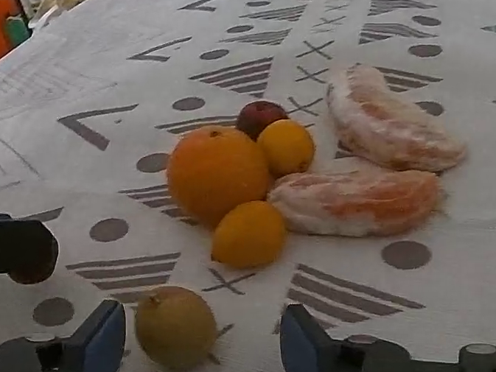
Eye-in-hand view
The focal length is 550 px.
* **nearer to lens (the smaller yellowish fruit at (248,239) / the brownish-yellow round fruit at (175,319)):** brownish-yellow round fruit
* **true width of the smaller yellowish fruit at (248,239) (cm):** 2.6
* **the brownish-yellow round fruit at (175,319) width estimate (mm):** 24
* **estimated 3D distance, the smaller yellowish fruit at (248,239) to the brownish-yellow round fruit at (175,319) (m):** 0.046
